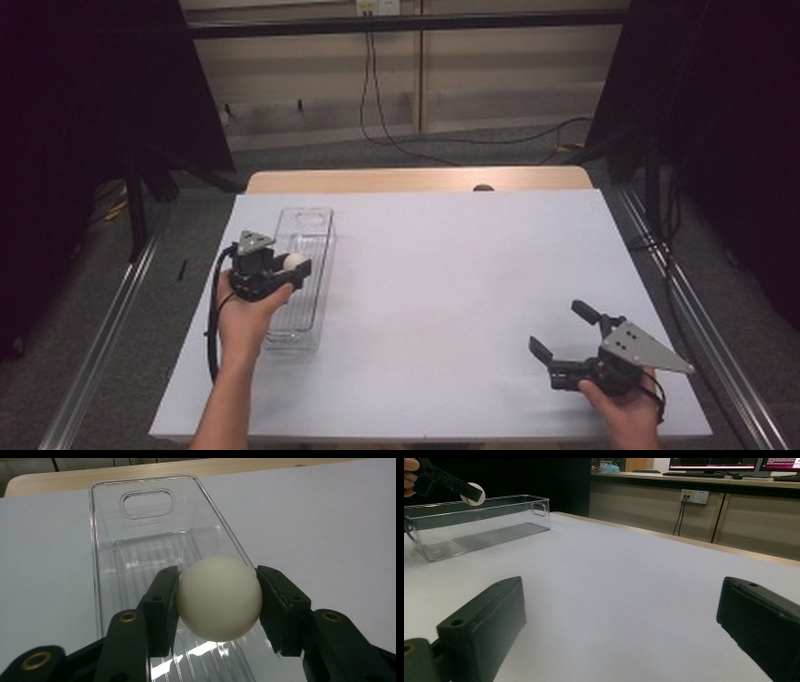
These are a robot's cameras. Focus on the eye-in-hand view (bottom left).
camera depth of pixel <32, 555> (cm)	22
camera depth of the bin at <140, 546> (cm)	24
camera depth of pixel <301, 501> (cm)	32
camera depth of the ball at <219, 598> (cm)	7
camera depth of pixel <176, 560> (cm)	23
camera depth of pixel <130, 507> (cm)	21
